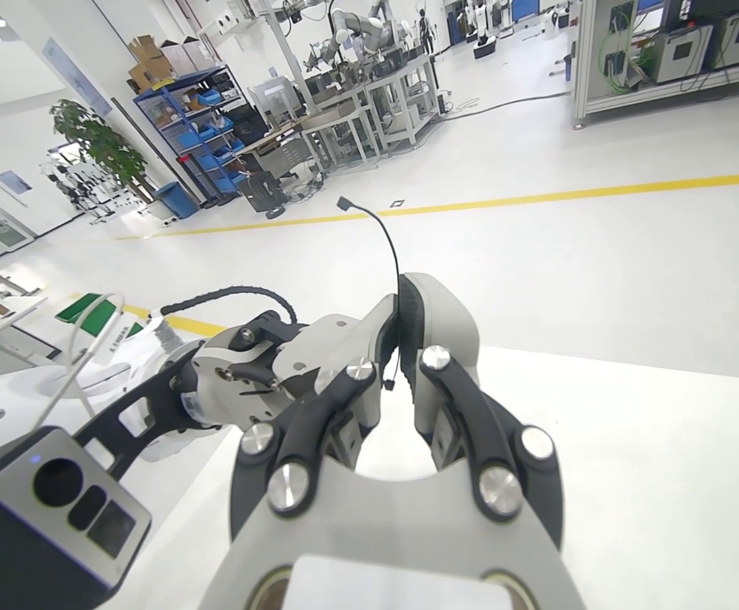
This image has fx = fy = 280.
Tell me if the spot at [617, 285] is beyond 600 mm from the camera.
yes
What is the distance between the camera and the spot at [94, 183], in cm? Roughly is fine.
~630 cm
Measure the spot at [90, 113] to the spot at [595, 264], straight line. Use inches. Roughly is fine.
~279 in
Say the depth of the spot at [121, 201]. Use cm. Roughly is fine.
~681 cm
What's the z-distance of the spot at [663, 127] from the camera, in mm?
~1763 mm
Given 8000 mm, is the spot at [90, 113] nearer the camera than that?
yes
